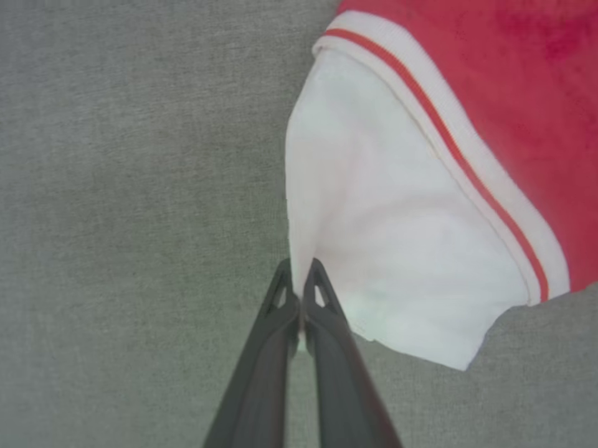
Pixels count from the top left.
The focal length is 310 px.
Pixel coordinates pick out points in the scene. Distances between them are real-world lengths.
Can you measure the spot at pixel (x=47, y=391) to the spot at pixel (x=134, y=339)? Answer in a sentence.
My estimate is 7.3 centimeters.
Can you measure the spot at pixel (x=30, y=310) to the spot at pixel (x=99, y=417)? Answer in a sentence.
My estimate is 8.0 centimeters.
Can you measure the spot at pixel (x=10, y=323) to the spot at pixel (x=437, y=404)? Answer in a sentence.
My estimate is 26.2 centimeters.
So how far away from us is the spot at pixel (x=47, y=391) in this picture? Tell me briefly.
Depth: 19.1 centimeters.
